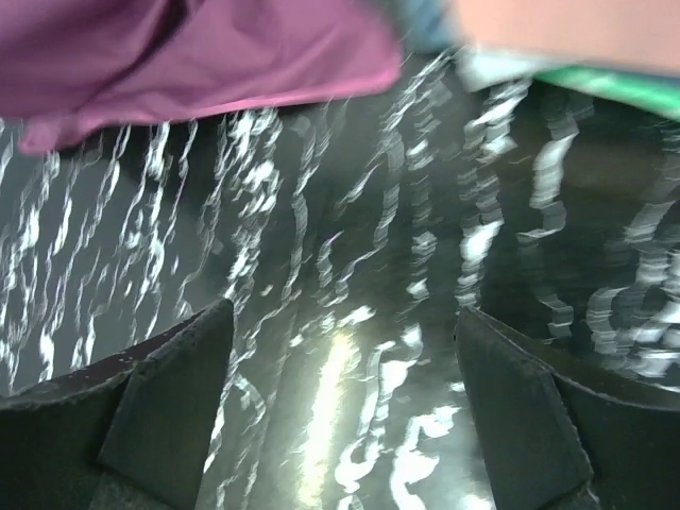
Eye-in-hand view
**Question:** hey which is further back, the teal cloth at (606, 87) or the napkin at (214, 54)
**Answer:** The napkin.

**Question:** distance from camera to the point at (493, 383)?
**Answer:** 11.2 cm.

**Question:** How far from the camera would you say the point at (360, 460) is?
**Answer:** 28.9 cm.

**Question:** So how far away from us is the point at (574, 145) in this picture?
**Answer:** 27.1 cm.

